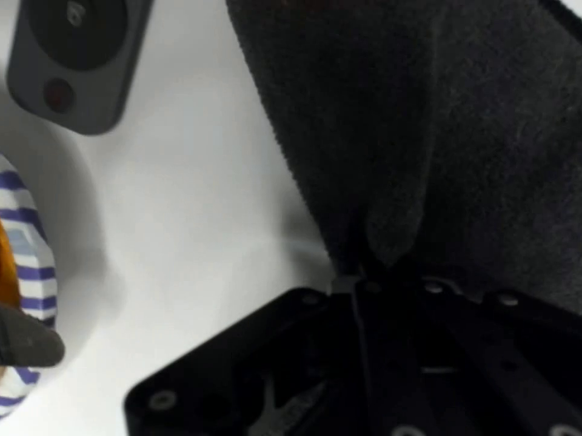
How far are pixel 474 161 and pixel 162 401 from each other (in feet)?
0.43

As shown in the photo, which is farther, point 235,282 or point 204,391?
point 235,282

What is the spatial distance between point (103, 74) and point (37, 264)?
74 millimetres

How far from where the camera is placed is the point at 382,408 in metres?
0.07

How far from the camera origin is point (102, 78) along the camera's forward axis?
170mm

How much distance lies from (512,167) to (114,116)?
150 millimetres

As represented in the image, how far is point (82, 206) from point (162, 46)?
7.5 cm

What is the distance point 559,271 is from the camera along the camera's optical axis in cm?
16.2

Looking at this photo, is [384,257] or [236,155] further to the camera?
[236,155]

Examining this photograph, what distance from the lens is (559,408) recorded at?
7.4cm

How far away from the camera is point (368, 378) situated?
0.274 ft

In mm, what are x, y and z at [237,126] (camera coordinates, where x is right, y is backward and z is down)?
(-21, -173, -36)

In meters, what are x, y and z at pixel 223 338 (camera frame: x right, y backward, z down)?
(-0.016, -0.104, 0.028)

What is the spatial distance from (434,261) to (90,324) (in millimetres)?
153

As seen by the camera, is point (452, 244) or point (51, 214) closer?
point (452, 244)

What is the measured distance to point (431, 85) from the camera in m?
0.16

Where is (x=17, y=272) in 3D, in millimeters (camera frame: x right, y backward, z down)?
(-97, -158, 19)

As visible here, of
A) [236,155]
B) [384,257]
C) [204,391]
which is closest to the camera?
[204,391]

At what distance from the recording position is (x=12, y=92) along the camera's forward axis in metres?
0.18

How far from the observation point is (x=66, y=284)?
0.20 meters

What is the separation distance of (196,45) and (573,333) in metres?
0.15

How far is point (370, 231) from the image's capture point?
15.7cm

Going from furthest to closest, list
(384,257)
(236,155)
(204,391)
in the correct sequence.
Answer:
(236,155) > (384,257) > (204,391)
